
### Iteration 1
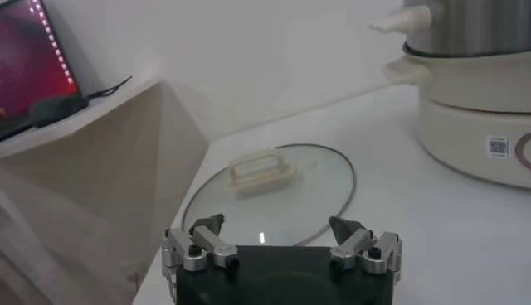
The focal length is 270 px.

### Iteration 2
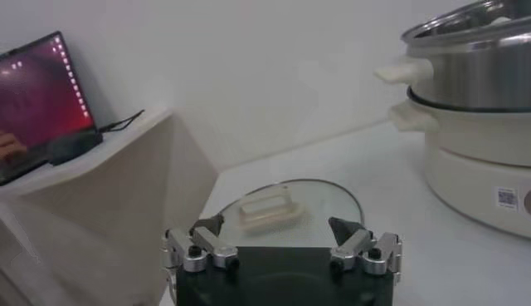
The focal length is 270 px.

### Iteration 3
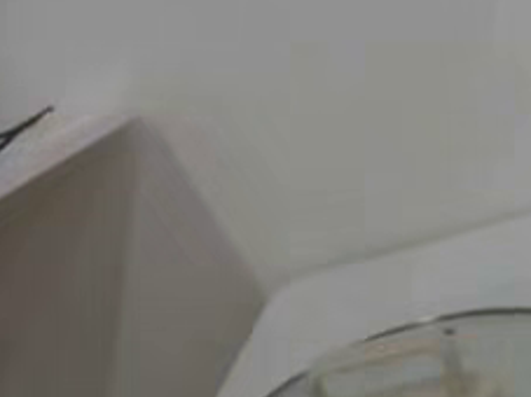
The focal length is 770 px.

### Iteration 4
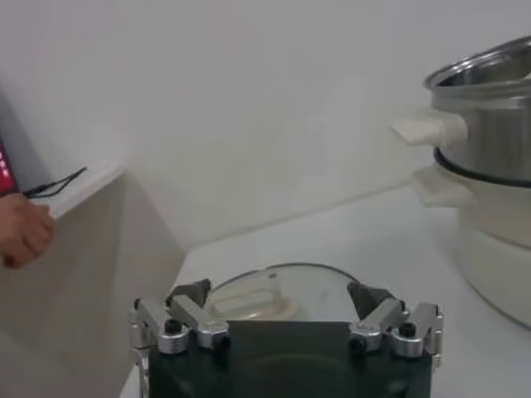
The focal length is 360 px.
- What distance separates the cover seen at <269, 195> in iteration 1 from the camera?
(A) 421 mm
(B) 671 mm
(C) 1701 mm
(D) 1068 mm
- A
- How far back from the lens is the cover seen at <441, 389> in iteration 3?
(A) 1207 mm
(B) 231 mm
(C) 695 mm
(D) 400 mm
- D
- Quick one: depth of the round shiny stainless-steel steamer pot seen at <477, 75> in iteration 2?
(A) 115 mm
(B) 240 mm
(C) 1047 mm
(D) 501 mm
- B
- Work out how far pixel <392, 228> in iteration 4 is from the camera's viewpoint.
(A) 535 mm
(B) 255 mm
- A
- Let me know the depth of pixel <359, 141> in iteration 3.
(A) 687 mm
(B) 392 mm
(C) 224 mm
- A
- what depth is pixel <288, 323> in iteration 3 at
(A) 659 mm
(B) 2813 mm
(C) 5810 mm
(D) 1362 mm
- A
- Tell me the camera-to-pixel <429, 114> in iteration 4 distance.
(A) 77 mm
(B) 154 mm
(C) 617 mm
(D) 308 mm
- D
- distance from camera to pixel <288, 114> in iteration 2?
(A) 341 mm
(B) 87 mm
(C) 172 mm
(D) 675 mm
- D
